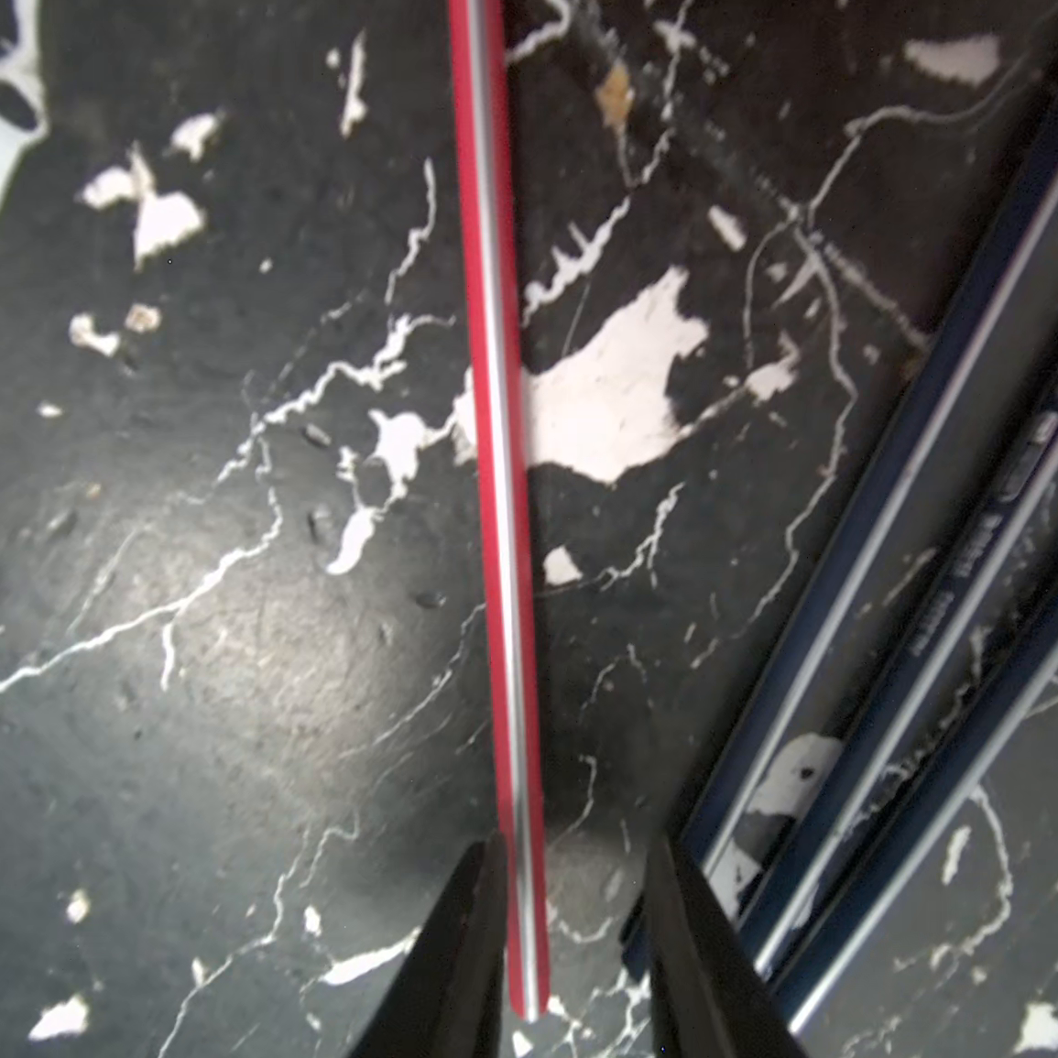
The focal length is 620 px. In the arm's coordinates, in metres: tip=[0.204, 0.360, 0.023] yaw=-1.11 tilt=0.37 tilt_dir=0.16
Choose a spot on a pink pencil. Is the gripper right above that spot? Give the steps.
Pink pencil: pixel (511, 710)
Going straight down, the gripper lands at: (578, 829)
Offset right in the picture: about -0.011 m
Offset up in the picture: about 0.022 m
Picture right, in the arm's axes = (cos(yaw), sin(yaw)) = (cos(-1.11), sin(-1.11)) = (0.445, -0.896)
Picture up, in the arm's axes = (-sin(yaw), cos(yaw)) = (0.896, 0.445)
Move = offset right * picture right + offset up * picture up = -0.011 * (0.445, -0.896) + 0.022 * (0.896, 0.445) = (0.015, 0.020) m
Goal = tip + move = (0.204, 0.360) + (0.015, 0.020) = (0.219, 0.380) m
Distance to move = sqrt(0.015^2 + 0.020^2) = 0.025 m
Lined up (within 0.02 m)? 0.025 >= 0.02, so no
